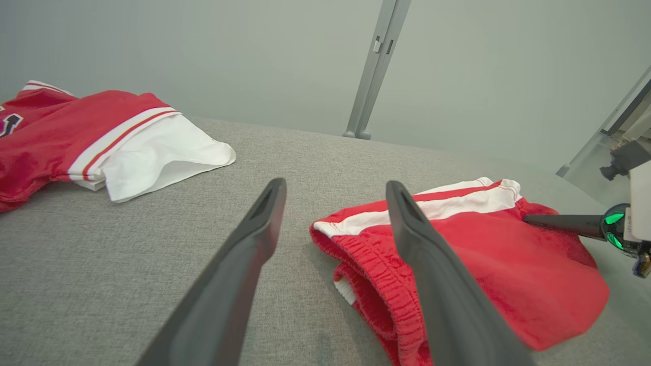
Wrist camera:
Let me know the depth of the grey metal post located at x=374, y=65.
62.9 centimetres
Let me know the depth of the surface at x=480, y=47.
64.4 centimetres
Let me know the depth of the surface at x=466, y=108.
75.4 centimetres
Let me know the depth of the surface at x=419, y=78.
67.2 centimetres
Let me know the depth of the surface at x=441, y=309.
6.0 centimetres
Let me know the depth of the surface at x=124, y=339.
13.0 centimetres
